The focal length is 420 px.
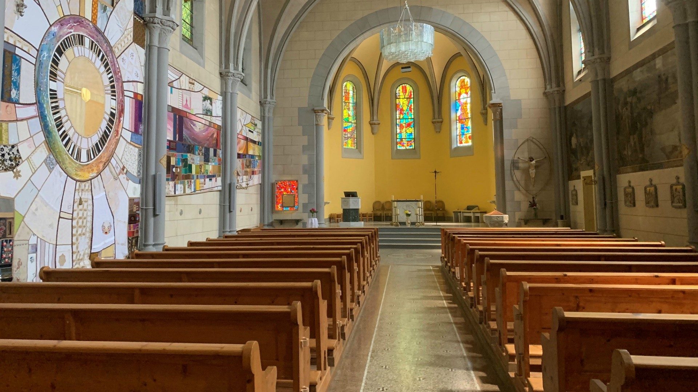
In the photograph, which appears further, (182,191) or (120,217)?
(182,191)

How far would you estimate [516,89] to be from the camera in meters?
13.7

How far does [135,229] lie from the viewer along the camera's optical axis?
7227mm

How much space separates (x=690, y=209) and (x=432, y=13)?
992 centimetres

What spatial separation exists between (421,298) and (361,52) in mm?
14984

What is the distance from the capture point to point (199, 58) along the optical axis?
968cm

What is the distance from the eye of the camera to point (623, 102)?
9492mm

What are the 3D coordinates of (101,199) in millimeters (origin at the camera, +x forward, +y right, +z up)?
(6246, -3653, -56)

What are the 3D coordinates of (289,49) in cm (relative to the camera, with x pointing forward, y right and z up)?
(1462, -207, 508)

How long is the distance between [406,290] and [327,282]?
343 cm

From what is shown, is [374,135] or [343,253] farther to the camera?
[374,135]

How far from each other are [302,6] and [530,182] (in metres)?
9.31

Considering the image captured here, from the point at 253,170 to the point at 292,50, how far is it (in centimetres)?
464

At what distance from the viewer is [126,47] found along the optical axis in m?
6.93

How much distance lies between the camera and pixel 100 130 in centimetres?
618

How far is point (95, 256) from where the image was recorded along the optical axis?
5469mm

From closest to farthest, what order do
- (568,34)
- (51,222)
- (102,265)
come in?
(102,265)
(51,222)
(568,34)

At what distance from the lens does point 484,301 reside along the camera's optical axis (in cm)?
398

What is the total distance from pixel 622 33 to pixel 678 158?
370 centimetres

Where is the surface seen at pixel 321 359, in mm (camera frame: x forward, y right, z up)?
(2775, -182, -1072)

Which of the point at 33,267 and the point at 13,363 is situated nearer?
the point at 13,363

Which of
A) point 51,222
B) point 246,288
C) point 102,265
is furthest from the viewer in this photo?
point 51,222

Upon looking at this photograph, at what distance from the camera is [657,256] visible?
450 centimetres
